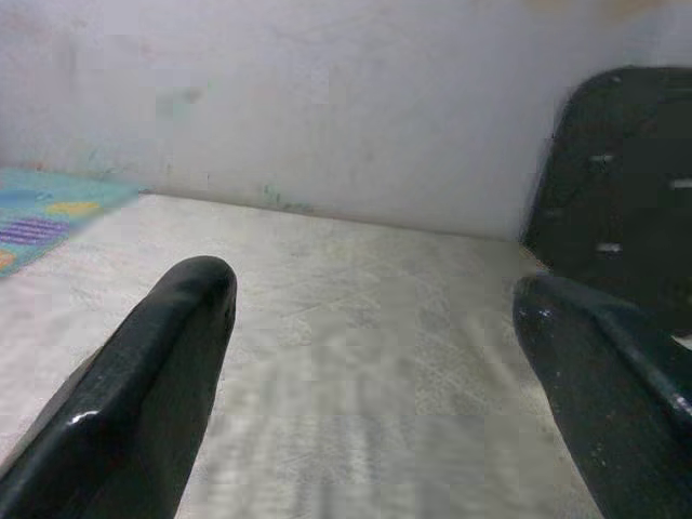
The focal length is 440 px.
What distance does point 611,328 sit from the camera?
0.233ft

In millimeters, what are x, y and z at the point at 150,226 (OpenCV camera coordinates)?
(-503, -78, 1100)

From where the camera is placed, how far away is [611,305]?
0.077 meters

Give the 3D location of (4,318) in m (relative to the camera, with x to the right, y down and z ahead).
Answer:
(-0.555, 0.098, 0.700)

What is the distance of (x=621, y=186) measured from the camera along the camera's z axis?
972mm

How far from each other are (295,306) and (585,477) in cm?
79.7

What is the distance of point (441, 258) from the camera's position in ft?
3.926

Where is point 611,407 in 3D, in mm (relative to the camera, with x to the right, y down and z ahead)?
(41, 24, 69)

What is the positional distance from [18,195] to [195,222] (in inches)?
17.85

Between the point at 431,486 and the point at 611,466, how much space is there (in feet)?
1.740

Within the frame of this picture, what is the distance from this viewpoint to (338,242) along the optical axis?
3.891 ft

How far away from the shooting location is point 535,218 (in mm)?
1309

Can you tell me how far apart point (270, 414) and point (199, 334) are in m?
0.562

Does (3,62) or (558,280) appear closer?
(558,280)

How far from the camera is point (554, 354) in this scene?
0.282 ft

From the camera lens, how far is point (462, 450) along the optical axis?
0.596 meters

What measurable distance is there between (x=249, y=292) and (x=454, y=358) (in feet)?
1.368

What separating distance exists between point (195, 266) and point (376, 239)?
1.167 metres

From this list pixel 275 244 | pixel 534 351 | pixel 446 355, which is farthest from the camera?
pixel 275 244

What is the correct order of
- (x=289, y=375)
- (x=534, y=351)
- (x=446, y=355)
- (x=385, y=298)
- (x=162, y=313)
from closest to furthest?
(x=162, y=313) → (x=534, y=351) → (x=289, y=375) → (x=446, y=355) → (x=385, y=298)

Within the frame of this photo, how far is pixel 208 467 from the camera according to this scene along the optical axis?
20.02 inches

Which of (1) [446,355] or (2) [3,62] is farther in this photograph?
(2) [3,62]

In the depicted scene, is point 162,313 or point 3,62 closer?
point 162,313
